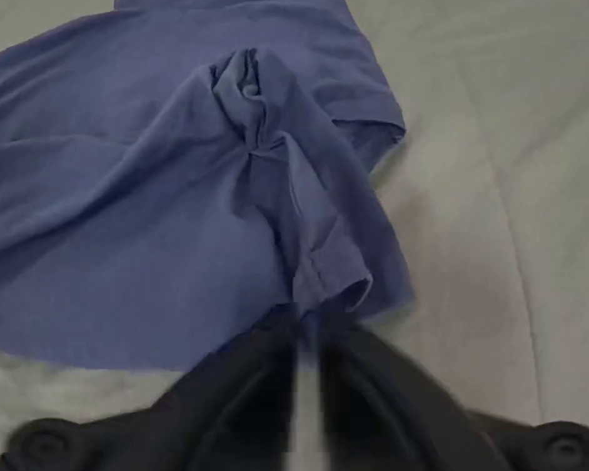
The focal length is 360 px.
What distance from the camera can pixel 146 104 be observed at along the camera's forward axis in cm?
20.9

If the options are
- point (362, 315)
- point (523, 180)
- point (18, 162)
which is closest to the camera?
point (362, 315)

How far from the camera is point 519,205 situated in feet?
0.543

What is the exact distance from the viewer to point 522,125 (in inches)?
7.12

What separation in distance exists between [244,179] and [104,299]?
0.326 ft

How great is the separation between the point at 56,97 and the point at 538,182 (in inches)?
13.58

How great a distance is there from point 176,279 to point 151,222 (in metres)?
0.036

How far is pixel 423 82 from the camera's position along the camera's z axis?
20.4 centimetres

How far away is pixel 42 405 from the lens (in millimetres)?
168

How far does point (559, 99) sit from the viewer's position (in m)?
0.181

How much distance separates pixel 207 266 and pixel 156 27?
0.715 ft

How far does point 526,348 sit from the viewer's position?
0.141 meters

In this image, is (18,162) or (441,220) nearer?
(441,220)

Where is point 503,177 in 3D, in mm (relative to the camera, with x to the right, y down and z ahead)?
(115, -27, 173)

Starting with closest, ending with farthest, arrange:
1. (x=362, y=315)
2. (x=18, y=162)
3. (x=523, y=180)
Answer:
1. (x=362, y=315)
2. (x=523, y=180)
3. (x=18, y=162)

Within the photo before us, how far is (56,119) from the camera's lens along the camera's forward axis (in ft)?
0.723

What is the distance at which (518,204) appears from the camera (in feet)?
0.545

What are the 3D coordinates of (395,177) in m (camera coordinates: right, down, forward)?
(0.054, -0.030, 0.184)

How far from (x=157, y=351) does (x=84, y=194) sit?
9.9 centimetres

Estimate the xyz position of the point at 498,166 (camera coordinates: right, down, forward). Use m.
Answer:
(0.114, -0.034, 0.175)

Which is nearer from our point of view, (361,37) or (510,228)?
(510,228)

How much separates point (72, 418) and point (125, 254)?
0.336 ft
